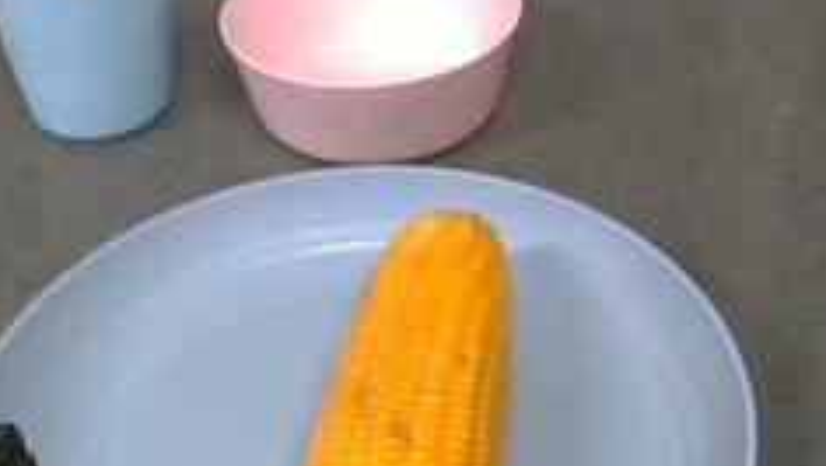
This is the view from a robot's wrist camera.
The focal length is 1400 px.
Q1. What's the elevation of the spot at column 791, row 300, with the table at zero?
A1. 0 inches

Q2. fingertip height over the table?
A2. 9 inches

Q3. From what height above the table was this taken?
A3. 12 inches

